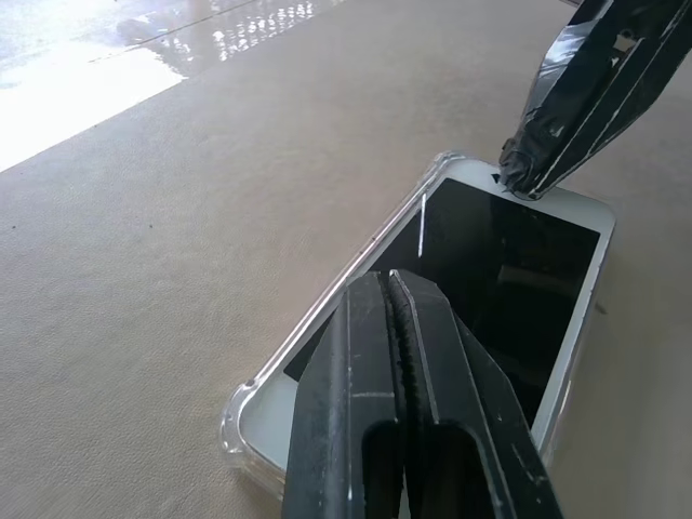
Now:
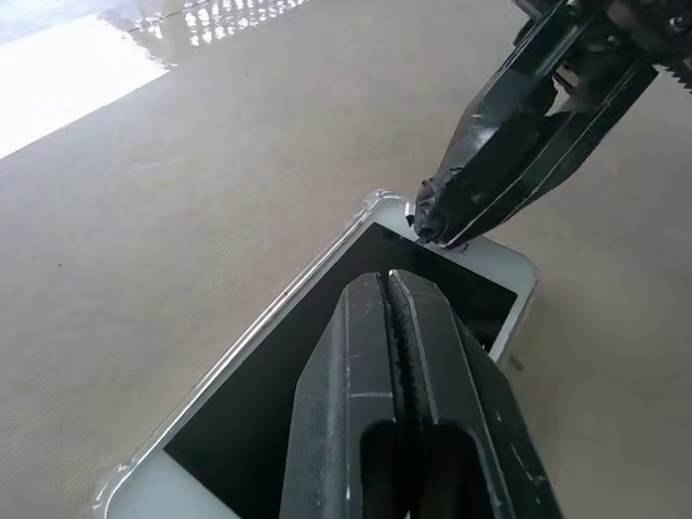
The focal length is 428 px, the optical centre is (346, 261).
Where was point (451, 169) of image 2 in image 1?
moved
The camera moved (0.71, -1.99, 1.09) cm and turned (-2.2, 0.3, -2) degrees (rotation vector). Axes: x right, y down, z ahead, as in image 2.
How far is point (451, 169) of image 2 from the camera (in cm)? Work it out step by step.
Match in image 1: it moved, so can't triangulate
Depth ≈ 11.6 cm
